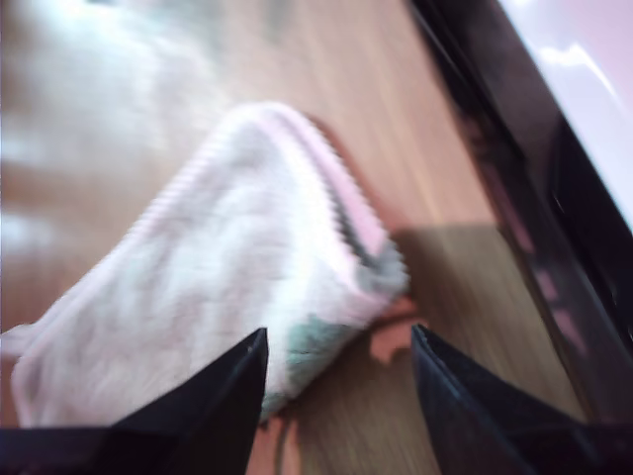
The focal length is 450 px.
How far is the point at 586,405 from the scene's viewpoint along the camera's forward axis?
0.138 m

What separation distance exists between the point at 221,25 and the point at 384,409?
22.5 centimetres

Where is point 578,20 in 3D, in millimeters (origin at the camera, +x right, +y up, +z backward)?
(86, 75, -151)

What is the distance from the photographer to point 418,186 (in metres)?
0.178

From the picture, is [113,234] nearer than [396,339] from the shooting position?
No

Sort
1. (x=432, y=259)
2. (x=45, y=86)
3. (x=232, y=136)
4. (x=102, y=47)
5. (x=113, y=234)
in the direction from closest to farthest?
(x=432, y=259) < (x=232, y=136) < (x=113, y=234) < (x=102, y=47) < (x=45, y=86)

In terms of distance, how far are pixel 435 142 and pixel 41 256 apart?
315mm

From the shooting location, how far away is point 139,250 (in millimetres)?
261

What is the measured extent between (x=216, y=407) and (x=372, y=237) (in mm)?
105

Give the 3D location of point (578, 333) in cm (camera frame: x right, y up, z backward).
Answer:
(8.1, -2.9, -14.4)

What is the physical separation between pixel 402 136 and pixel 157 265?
155 mm

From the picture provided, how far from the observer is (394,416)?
0.561 ft

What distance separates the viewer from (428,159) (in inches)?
6.98

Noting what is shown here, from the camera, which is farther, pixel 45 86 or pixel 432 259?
pixel 45 86

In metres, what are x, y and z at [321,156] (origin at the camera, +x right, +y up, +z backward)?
(-0.001, 0.039, -0.202)

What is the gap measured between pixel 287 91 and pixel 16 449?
199 millimetres

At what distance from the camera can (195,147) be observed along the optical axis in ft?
0.850

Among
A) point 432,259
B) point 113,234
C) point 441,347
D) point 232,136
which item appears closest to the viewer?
point 441,347

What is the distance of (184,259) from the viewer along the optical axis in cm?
24.6

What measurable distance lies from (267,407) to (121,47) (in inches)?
10.72

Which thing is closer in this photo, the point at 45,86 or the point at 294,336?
the point at 294,336

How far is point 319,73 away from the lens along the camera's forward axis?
0.704 ft

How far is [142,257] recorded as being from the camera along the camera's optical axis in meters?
0.259
